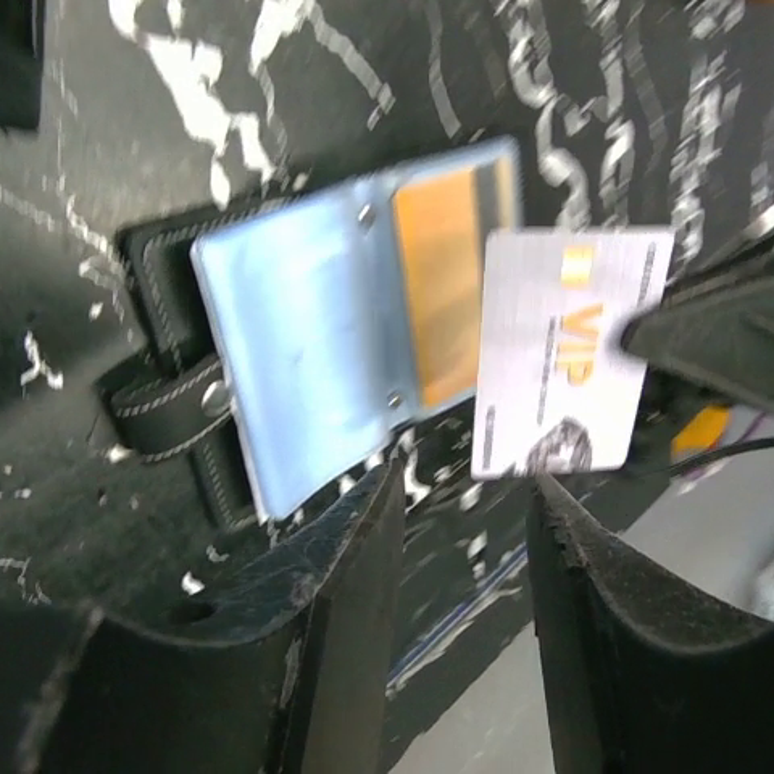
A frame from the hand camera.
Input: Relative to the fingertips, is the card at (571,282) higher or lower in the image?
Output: Higher.
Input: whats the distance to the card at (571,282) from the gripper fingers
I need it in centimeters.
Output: ~7.4 cm.
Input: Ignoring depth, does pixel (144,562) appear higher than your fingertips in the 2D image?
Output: No.
